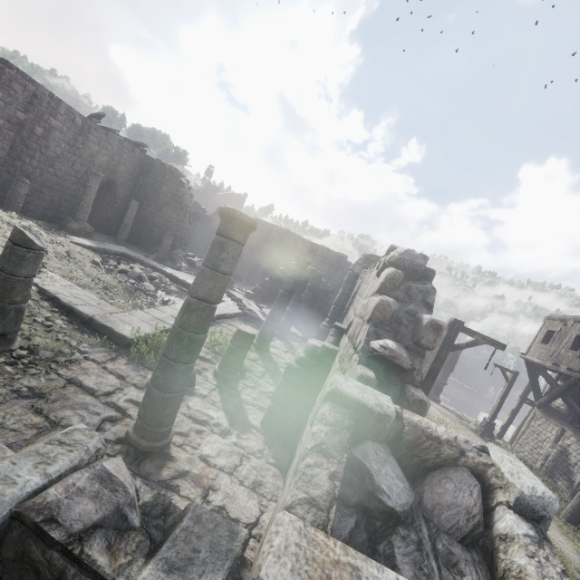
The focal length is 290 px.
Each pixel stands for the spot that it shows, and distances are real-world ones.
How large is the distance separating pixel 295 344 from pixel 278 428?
8133 millimetres

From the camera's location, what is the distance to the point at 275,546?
1149 mm

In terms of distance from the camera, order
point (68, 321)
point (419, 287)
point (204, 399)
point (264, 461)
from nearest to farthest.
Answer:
1. point (419, 287)
2. point (264, 461)
3. point (204, 399)
4. point (68, 321)

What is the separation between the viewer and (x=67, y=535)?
157 centimetres

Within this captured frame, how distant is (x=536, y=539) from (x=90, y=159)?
24.9 m

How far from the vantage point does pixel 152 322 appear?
8.68 metres

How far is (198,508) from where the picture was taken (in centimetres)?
203

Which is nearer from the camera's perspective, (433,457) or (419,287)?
(433,457)

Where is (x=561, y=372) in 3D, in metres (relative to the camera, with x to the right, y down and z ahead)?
(14.10, 4.26, 15.06)

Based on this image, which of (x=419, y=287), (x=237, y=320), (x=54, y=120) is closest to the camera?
(x=419, y=287)

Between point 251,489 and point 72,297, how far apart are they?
6898 mm

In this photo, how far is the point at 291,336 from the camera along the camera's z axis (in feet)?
52.3

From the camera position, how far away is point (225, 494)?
4.38 metres

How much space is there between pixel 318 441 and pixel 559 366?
19.9m

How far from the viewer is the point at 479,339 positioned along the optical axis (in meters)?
7.86

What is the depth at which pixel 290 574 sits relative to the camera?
3.51 ft

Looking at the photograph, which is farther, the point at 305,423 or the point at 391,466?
the point at 305,423

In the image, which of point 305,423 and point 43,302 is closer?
point 305,423

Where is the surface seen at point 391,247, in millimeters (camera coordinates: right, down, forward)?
(1947, -805, 5539)

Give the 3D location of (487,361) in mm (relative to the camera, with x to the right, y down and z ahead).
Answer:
(40356, 14565, 59375)

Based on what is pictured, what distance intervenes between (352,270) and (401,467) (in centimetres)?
1361

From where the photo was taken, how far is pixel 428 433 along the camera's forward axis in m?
2.00

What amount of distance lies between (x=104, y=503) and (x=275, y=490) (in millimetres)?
3895
